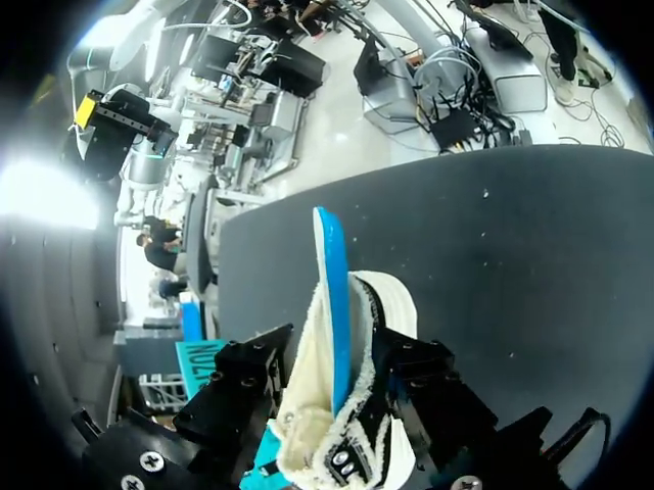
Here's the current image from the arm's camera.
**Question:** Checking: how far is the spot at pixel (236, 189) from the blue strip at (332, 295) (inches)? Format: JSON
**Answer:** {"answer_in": 123}

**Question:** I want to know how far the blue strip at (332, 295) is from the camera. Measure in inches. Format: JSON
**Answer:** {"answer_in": 4}

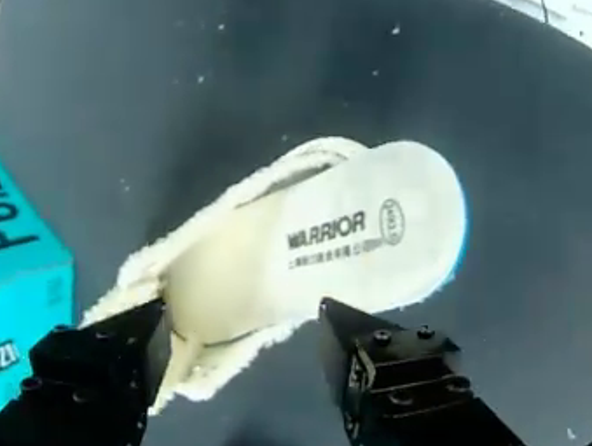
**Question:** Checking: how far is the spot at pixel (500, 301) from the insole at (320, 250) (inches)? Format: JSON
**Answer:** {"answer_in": 5}

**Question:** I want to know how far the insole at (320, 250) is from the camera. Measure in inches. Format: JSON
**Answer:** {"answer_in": 7}

